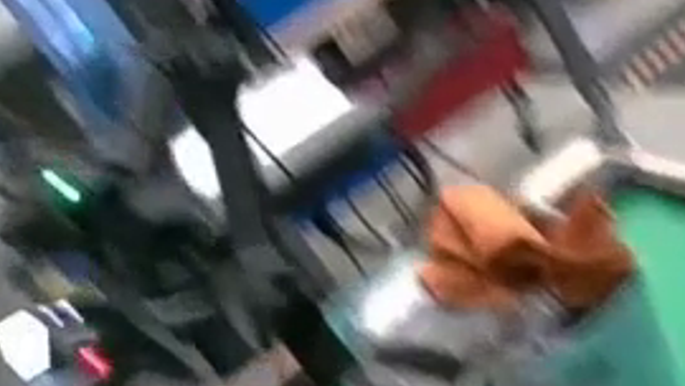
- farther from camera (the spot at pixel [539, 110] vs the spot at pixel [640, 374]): The spot at pixel [539, 110].
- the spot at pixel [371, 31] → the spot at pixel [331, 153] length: 2.3 metres.
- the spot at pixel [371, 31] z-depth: 3.4 metres.
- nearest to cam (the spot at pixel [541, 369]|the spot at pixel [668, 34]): The spot at pixel [541, 369].
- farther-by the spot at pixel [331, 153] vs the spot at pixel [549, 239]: 0.7 metres.
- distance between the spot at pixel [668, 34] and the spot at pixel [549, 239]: 3.6 metres.
